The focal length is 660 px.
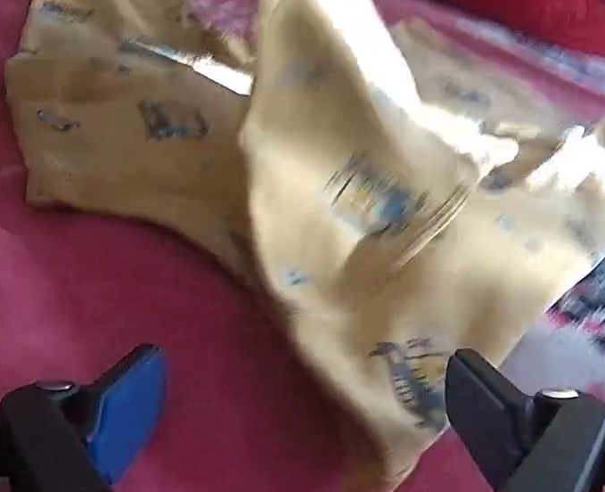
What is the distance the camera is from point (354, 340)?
0.591ft

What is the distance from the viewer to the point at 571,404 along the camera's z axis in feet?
0.30

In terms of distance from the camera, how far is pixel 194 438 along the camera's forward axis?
0.16 metres

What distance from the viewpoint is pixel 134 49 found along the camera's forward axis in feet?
1.02

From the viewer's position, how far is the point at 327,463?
0.16m

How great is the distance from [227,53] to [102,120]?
3.91 inches

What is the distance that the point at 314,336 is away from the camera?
0.572ft

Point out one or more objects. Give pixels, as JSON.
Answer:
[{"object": "yellow printed garment", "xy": [360, 99]}]

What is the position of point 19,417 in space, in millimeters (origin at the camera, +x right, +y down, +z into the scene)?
(-39, 24, 84)

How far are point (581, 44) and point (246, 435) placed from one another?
2.131 feet

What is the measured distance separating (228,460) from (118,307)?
5.6cm

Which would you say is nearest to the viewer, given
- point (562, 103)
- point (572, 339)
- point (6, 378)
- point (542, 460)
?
point (542, 460)

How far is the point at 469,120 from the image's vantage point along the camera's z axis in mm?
349

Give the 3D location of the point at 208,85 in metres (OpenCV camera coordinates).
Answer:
(-0.044, -0.074, 0.298)

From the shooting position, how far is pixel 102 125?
0.818 feet

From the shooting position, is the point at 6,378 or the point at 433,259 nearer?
the point at 6,378

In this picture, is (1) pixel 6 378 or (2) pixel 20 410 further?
(1) pixel 6 378

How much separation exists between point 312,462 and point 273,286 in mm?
50
